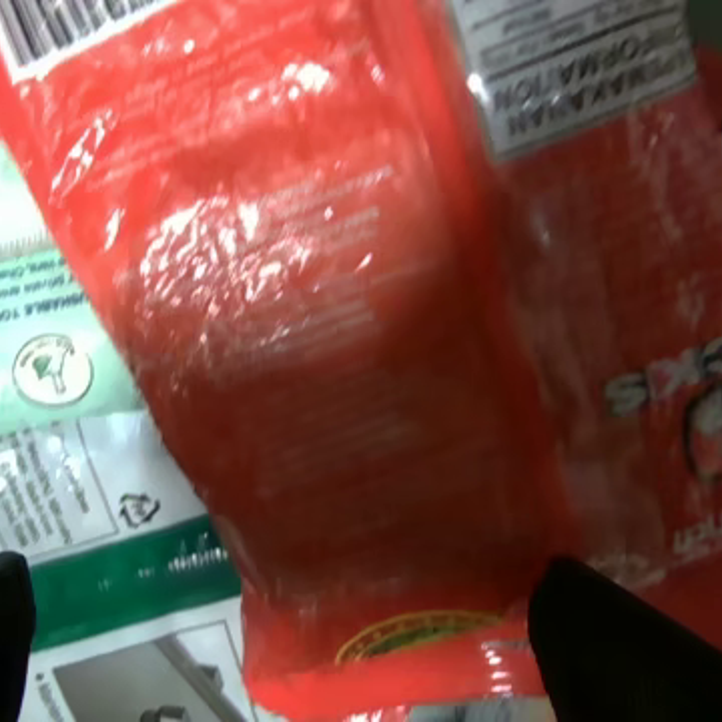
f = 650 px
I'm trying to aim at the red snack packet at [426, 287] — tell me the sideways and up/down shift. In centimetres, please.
right 1.9cm and up 4.5cm
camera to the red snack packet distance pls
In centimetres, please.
8.0cm
